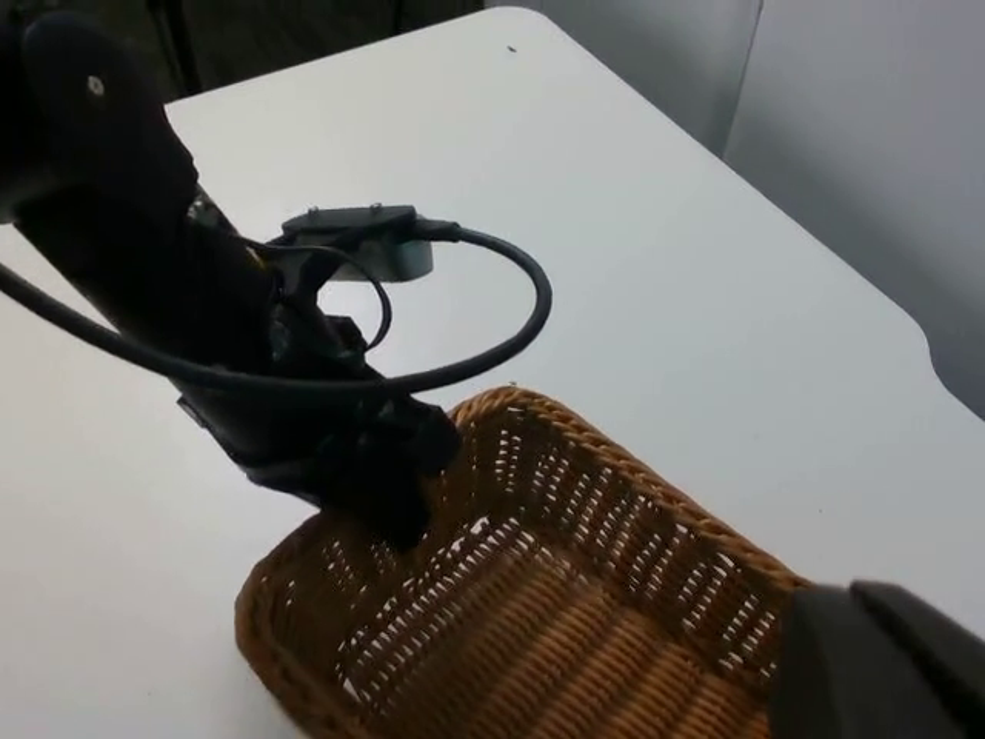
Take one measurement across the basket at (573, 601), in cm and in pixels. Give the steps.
True span ≈ 23.9 cm
Edge pixels: (259, 563), (781, 563)
Span in pixels = 781 - 259 = 522 px
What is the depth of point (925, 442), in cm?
56.9
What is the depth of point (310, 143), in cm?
72.8
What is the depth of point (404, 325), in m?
0.610
